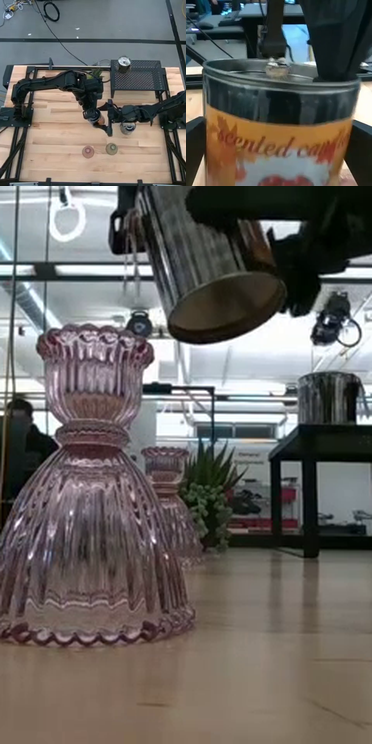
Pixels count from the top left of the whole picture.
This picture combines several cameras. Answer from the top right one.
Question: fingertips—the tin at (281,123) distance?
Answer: 4.8 centimeters

